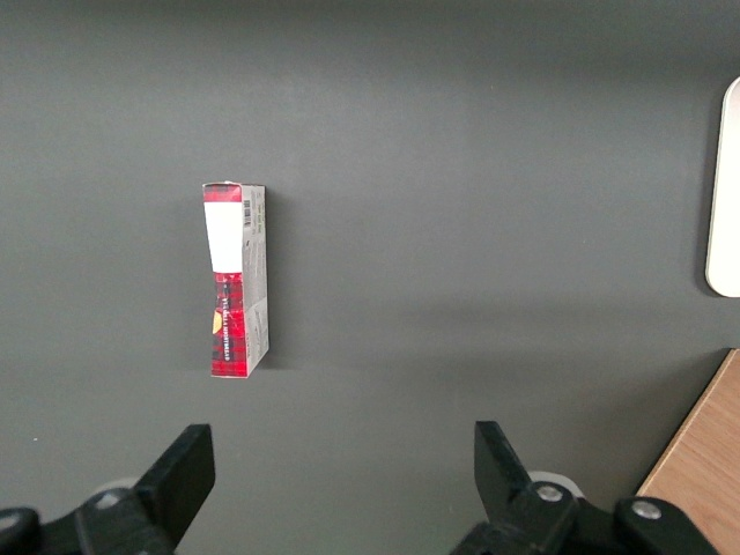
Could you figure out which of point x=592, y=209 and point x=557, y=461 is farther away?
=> point x=557, y=461
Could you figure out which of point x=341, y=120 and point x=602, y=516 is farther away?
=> point x=341, y=120
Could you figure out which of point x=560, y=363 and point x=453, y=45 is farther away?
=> point x=560, y=363
